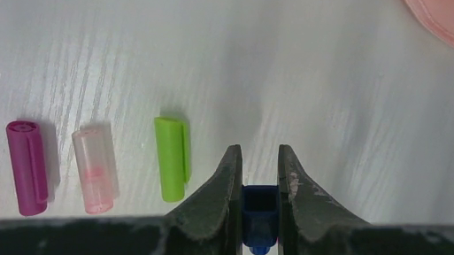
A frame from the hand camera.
> After img = np.fliplr(img), which side of the blue cap at (259, 204) is the lime cap at (173, 171) on, right or left?
right
> If the photo were cut along a vertical line running between the blue cap at (259, 204) and the lime cap at (173, 171), which piece would hold the blue cap at (259, 204), the right or left one?
right
